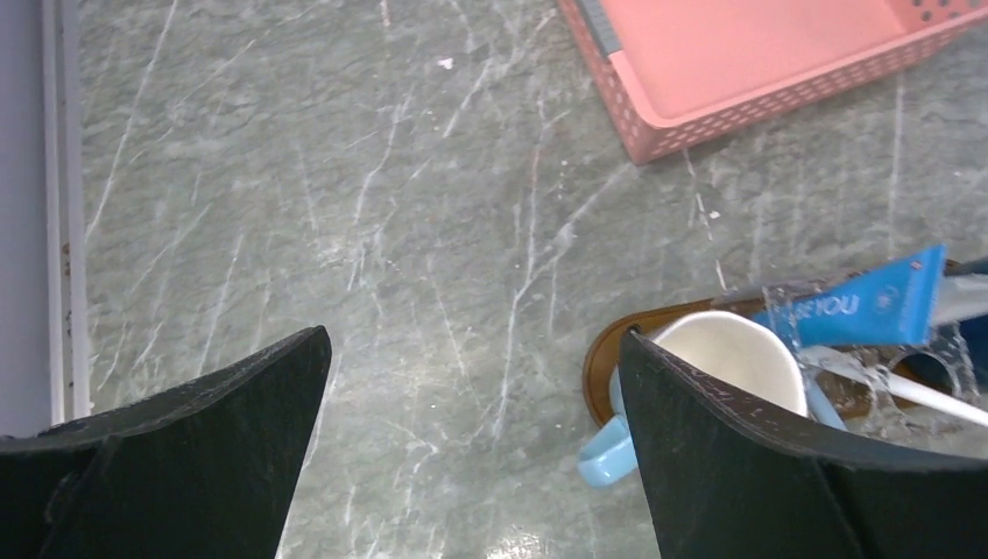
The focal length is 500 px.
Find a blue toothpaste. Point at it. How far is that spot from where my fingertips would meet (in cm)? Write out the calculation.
Where the fingertips would meet: pixel (472, 341), depth ≈ 14.9 cm
Blue toothpaste: pixel (873, 311), depth ≈ 23.4 cm
Ahead = object depth - fingertip depth = 23.4 - 14.9 = 8.5 cm
Right of the fingertips ≈ 18.5 cm
Down from the fingertips ≈ -0.4 cm
Straight-line distance = √(ahead² + right² + down²) = √(8.5² + 18.5² + (-0.4)²) = 20.4 cm
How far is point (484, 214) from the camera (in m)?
0.409
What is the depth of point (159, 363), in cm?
39.3
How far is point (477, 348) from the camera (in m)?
0.389
